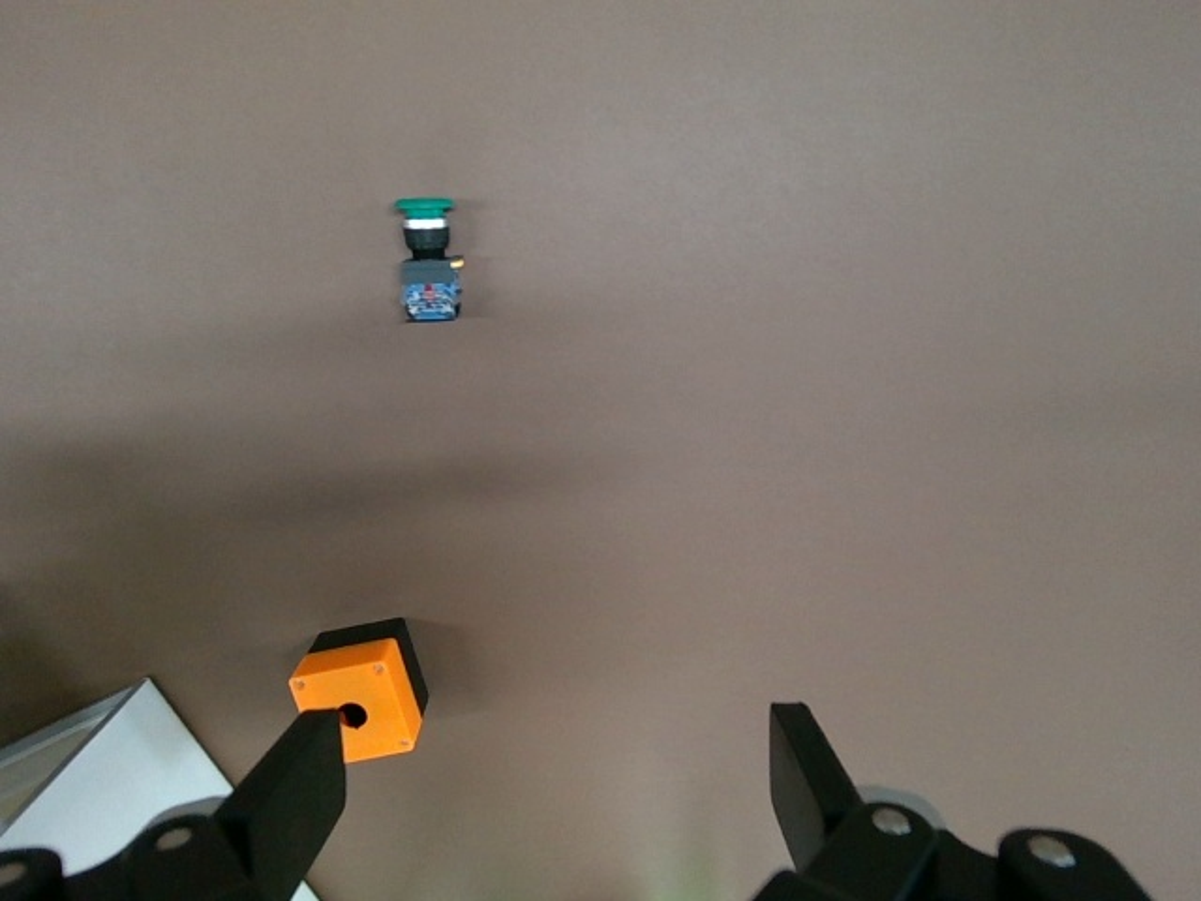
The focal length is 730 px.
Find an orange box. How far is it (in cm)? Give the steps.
Pixel: (361, 680)
Edge pixels: (297, 705), (422, 681)
Size in the image = √((422 − 297)² + (705 − 681)²) = 127 px
Physical size ≈ 9.2 cm
Depth = focal length × physical size / size in the image = 730 × 9.2 / 127 = 52.9 cm
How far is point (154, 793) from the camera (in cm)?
53.3
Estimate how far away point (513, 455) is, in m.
0.542
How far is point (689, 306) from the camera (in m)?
0.515
